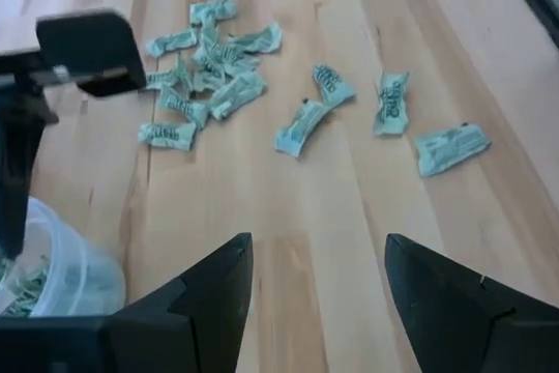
Which is it in the photo: is the stray sachet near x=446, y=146 to the left or to the right of the translucent bin cup?
A. right
B. left
A. right
On the screen, to get to the stray sachet, which vertical direction does the translucent bin cup need to take?
A. down
B. up
B. up
Is it true that advancing the gripper 200mm would make its fingertips overshoot the stray sachet?
A. Yes
B. No
A. Yes
